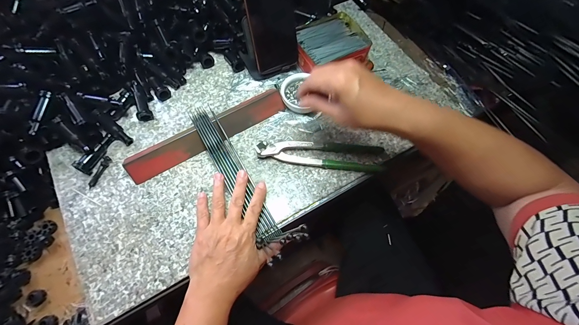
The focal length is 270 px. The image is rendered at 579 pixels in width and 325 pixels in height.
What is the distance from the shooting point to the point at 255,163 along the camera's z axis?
0.42 metres

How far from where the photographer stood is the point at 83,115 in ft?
1.30

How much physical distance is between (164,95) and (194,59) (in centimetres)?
8.4

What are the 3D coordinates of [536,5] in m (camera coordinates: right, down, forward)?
(0.450, -0.285, 0.483)

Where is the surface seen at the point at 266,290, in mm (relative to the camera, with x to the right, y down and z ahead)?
(-85, 482, 996)

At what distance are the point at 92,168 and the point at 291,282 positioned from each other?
83.6 centimetres

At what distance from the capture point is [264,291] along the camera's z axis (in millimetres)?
993

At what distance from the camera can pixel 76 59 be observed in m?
0.42

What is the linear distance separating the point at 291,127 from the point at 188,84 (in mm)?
204

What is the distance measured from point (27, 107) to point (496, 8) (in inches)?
32.01

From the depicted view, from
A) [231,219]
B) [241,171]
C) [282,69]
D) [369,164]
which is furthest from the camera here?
[282,69]

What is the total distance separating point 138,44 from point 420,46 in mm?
566

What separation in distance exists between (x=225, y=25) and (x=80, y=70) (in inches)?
9.88

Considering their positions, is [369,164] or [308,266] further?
[308,266]

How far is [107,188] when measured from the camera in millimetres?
390

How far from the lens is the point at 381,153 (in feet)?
1.42

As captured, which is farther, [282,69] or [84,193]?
[282,69]

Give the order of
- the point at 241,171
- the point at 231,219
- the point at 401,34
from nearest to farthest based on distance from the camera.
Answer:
the point at 231,219 < the point at 241,171 < the point at 401,34

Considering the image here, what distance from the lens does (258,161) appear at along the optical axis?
418 mm

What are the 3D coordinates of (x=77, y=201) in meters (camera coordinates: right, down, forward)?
(-0.304, 0.056, 0.380)

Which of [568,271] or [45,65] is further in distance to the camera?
[45,65]

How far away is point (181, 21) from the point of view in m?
0.47

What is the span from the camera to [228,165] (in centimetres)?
39.6
